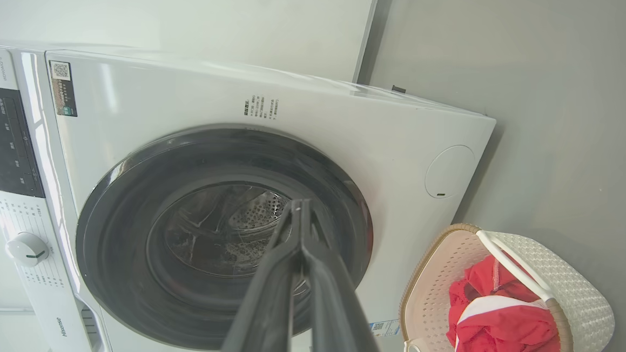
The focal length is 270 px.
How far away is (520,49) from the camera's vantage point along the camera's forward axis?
19.41 inches

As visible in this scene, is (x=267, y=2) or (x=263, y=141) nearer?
(x=263, y=141)

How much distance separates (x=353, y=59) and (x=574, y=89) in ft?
2.31

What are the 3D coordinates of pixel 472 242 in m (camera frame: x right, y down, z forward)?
(0.269, 0.111, 0.434)

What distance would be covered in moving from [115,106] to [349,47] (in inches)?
31.88

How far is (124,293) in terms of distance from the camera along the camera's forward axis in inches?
17.45

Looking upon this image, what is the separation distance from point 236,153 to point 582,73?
0.53 metres

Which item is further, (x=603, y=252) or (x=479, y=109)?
(x=479, y=109)

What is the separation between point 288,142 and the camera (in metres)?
0.40

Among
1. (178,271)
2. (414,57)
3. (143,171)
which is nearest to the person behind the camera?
(143,171)

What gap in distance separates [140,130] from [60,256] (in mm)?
312

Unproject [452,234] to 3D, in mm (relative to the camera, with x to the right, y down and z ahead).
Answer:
(227, 95, 422)

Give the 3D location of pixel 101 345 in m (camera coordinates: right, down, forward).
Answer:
(-0.472, 0.375, 0.542)

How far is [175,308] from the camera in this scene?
0.50m

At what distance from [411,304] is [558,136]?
1.262 feet

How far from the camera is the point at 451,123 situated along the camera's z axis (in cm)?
47.3

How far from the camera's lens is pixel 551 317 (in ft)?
1.10

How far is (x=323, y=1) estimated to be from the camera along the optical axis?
901 mm

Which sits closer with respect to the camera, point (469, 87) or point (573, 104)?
point (573, 104)

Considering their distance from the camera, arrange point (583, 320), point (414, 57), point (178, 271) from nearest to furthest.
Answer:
1. point (583, 320)
2. point (178, 271)
3. point (414, 57)

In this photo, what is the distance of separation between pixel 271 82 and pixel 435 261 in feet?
1.34

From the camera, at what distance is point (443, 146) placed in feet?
1.60

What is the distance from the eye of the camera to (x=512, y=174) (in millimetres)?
480
